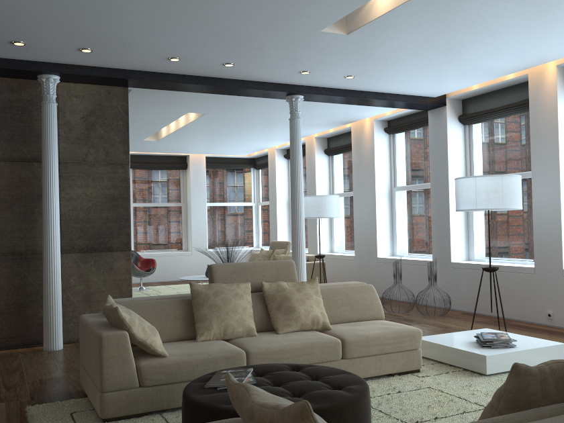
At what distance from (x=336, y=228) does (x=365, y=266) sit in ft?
5.43

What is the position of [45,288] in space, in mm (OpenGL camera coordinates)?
(-2479, -805, -6218)

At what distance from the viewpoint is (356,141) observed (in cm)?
1055

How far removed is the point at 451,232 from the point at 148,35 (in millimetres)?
5082

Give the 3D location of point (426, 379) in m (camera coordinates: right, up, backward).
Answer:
(1.13, -1.31, -4.65)

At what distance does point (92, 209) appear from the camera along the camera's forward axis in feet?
22.0

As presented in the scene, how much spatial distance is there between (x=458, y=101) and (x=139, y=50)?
4.78 m

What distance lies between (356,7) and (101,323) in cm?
314

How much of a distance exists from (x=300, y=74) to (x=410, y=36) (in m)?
1.63

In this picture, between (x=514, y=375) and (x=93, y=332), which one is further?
(x=93, y=332)

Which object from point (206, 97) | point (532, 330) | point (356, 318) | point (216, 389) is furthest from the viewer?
point (206, 97)

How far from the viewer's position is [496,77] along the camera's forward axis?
24.0 feet

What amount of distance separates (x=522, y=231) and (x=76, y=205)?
5.51 meters

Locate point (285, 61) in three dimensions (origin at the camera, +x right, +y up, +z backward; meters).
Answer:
(0.03, 1.60, -6.36)

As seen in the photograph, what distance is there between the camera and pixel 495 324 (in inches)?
281

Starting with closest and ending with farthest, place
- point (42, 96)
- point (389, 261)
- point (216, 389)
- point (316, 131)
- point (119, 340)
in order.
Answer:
point (216, 389), point (119, 340), point (42, 96), point (389, 261), point (316, 131)

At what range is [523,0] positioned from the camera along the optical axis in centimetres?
477

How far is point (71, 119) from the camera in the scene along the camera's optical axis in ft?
21.8

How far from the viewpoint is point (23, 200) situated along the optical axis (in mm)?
6408

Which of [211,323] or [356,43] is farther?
[356,43]

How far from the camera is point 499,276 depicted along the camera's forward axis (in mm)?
7623

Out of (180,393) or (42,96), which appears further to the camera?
(42,96)

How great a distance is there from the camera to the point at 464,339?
535 centimetres
